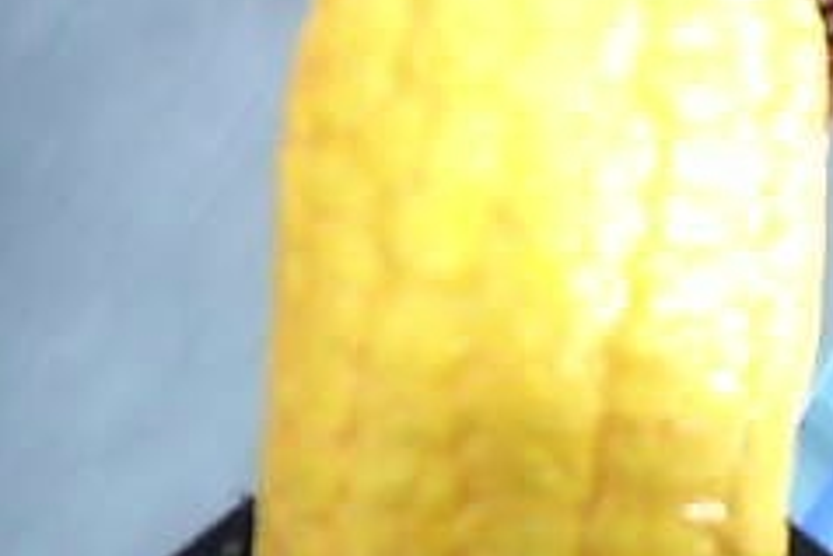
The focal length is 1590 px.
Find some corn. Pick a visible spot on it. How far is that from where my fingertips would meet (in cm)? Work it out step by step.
Where the fingertips would meet: at (494, 546), depth ≈ 13.3 cm
Corn: at (558, 92), depth ≈ 10.3 cm
Forward = object depth - fingertip depth = 10.3 - 13.3 = -3.0 cm
Right of the fingertips ≈ 0.4 cm
Down from the fingertips ≈ -3.6 cm
Distance = sqrt(forward^2 + right^2 + down^2) = sqrt((-3.0)^2 + 0.4^2 + (-3.6)^2) = 4.7 cm
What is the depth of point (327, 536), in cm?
10.5
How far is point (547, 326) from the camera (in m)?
0.102
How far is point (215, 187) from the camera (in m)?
0.328
